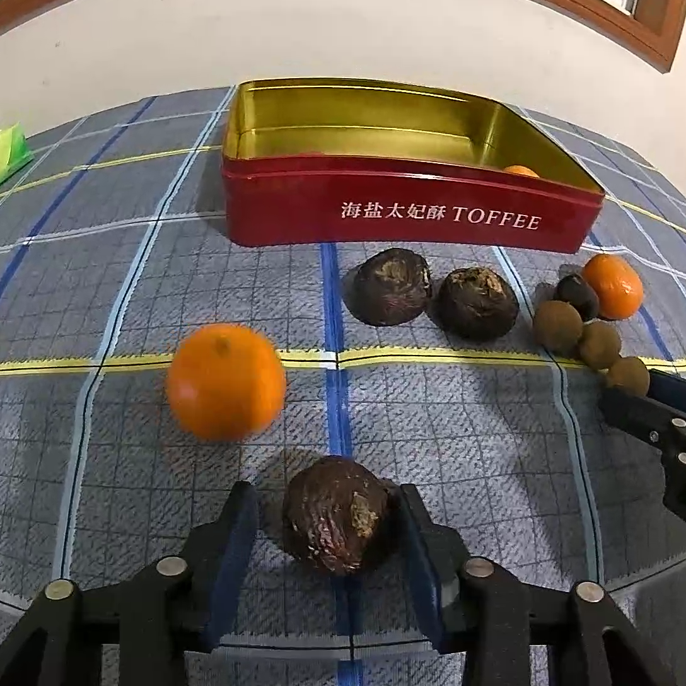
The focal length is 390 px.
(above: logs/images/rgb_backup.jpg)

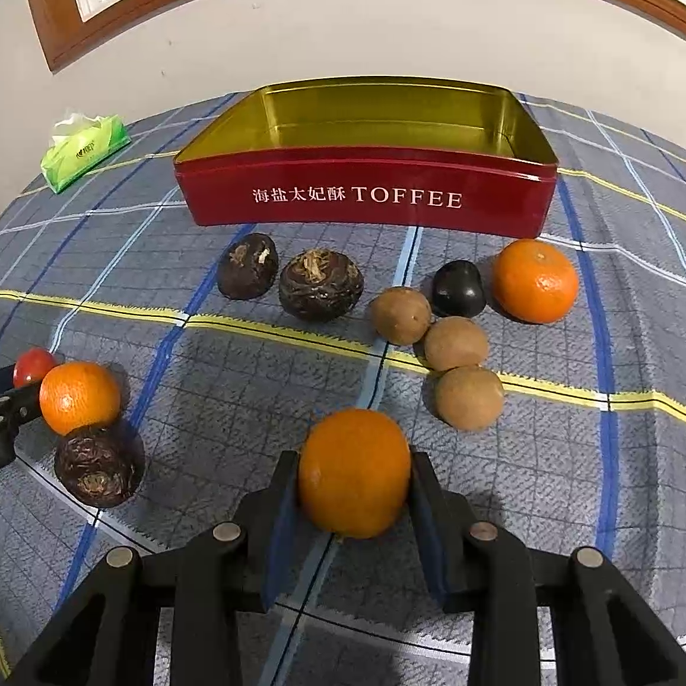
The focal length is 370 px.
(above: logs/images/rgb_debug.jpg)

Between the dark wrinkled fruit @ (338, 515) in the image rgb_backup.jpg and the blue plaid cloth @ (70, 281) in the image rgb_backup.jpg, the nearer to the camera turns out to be the dark wrinkled fruit.
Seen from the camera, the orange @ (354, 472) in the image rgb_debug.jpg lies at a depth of 10.0 cm.
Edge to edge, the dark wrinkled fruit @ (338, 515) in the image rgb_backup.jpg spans 3.2 cm.
